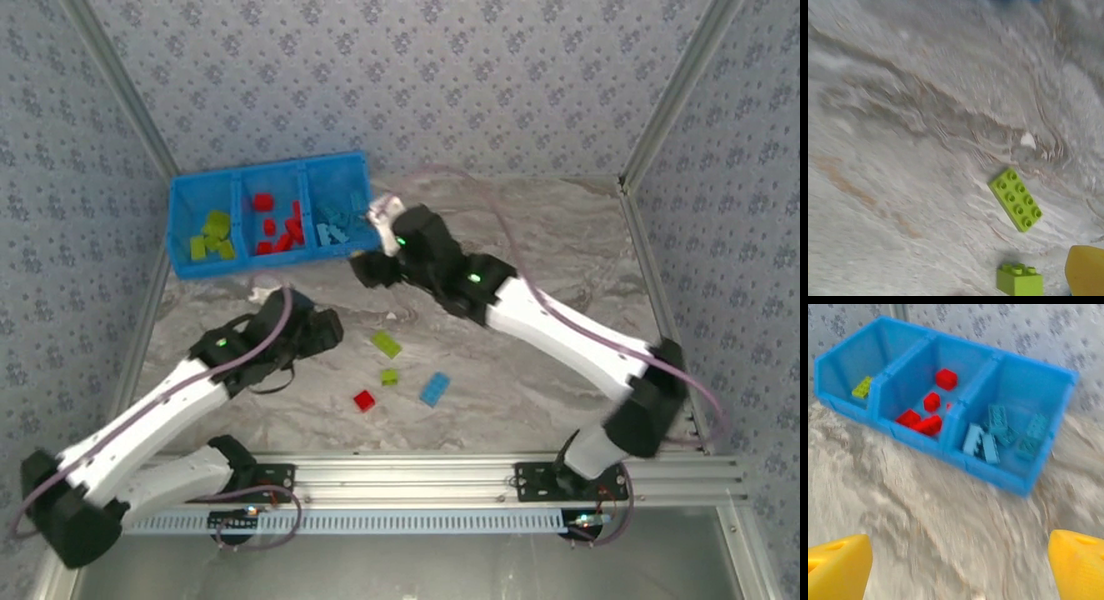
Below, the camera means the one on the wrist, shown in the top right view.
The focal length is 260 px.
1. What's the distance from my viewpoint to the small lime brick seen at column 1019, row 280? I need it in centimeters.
24.1 cm
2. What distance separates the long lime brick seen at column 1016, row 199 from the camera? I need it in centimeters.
27.6 cm
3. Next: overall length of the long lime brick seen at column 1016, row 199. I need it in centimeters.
6.3 cm
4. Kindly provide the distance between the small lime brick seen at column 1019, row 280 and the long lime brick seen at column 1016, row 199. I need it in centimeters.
7.8 cm
